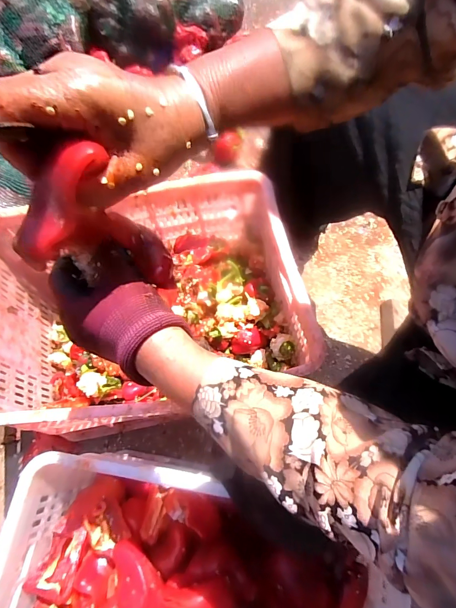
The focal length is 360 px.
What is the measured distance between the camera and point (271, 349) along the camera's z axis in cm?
64.4

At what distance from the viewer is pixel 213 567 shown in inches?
18.71

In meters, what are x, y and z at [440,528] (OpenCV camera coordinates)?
(0.118, 0.125, 0.189)

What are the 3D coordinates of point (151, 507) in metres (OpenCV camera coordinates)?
(-0.117, 0.317, 0.553)

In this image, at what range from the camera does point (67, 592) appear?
19.45 inches

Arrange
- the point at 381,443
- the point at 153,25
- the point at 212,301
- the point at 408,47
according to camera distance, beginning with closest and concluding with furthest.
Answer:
the point at 381,443, the point at 408,47, the point at 212,301, the point at 153,25

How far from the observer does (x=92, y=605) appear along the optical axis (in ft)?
1.66

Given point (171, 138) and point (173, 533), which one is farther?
point (173, 533)

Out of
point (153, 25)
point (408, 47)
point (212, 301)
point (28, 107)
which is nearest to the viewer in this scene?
point (28, 107)

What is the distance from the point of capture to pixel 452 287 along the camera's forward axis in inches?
11.06

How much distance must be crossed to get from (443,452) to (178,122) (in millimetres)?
276

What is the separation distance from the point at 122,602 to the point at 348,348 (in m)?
0.61

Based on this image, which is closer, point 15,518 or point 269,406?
point 269,406

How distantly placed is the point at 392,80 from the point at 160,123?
0.18m

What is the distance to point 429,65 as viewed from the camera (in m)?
0.27

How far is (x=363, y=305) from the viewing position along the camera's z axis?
848 millimetres

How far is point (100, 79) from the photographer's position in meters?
0.22

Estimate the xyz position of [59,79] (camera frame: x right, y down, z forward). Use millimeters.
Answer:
(-89, -119, 207)

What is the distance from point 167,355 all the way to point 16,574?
0.47m

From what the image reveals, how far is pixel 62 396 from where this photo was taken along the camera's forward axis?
27.75 inches

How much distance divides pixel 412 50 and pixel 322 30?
0.07 meters

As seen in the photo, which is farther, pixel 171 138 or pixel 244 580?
pixel 244 580
